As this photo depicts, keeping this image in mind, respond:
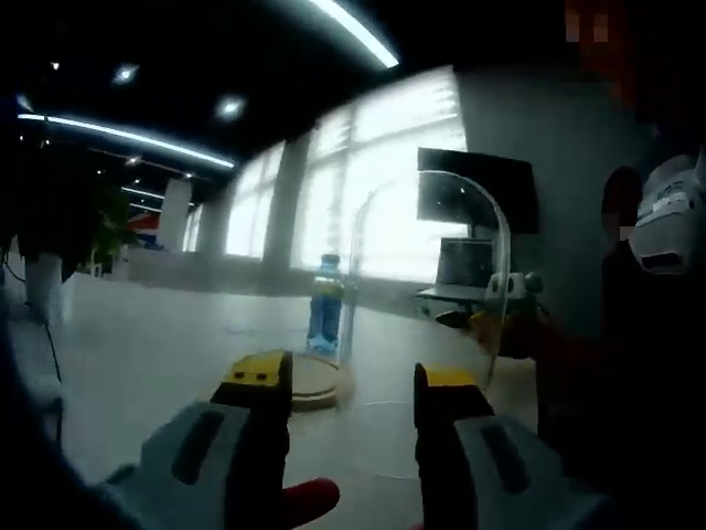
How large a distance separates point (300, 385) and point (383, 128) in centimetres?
217.2

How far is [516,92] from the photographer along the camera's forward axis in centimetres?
108.8

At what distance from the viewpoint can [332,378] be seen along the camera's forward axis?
0.315 m

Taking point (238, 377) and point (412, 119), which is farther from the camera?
point (412, 119)

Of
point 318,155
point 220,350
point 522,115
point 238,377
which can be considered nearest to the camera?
point 238,377

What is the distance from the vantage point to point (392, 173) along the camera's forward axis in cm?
179.4

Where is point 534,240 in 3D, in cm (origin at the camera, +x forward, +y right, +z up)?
(101.4, 95.4, 9.8)

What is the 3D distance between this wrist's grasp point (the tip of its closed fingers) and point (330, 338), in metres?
0.370

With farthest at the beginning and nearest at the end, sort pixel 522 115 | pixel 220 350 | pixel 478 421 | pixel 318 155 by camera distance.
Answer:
pixel 318 155, pixel 522 115, pixel 220 350, pixel 478 421

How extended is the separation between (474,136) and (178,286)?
201.7 cm

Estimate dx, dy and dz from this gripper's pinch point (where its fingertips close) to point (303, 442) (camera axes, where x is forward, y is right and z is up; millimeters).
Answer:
(58, -55, -140)

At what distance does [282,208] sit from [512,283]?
9.267 ft

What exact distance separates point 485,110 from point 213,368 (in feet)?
6.448

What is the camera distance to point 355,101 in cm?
225.9

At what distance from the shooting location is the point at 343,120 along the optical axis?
2329 millimetres

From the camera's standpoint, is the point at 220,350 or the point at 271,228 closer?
the point at 220,350

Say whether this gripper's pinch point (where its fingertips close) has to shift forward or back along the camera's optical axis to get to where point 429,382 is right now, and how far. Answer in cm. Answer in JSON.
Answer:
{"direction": "back", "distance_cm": 3.7}

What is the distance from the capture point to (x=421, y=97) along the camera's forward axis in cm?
167.6

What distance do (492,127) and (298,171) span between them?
7.370 ft

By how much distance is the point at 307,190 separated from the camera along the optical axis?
2.519 m

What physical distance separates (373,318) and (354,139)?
1886mm

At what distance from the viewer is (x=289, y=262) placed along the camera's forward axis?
99.58 inches

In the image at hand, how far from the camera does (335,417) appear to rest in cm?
23.9

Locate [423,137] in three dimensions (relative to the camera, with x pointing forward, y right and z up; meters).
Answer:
(1.634, 0.504, 0.956)

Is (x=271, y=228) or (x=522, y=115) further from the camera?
(x=271, y=228)

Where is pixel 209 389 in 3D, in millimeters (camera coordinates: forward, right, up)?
(235, -207, -180)

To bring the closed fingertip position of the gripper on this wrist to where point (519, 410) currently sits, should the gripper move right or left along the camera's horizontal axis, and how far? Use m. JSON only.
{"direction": "right", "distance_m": 0.235}
